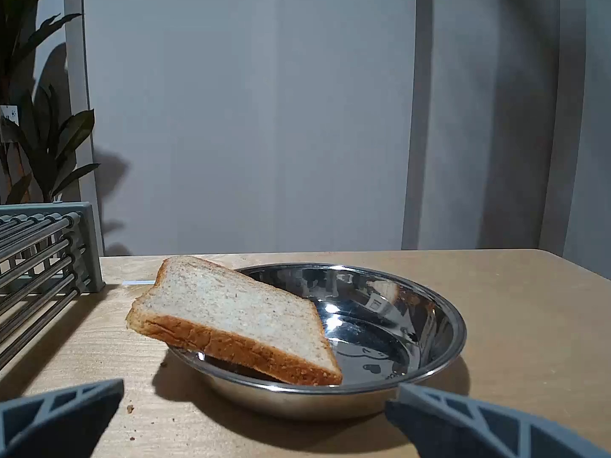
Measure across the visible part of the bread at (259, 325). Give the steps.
Actual size: about 12.6 cm
Endpoints: (148, 290), (332, 349)
Size in pixels = sqrt((332 - 148)^2 + (349 - 290)^2) = 193 px
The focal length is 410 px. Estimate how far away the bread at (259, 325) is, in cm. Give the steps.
Distance = focal length * actual size / size in pixels = 410 * 12.6 / 193 = 26.8 cm
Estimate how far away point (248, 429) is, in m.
0.220
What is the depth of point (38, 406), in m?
0.087
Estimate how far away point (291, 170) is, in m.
1.603
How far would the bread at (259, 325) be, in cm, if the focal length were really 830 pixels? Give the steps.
Distance = focal length * actual size / size in pixels = 830 * 12.6 / 193 = 54.2 cm
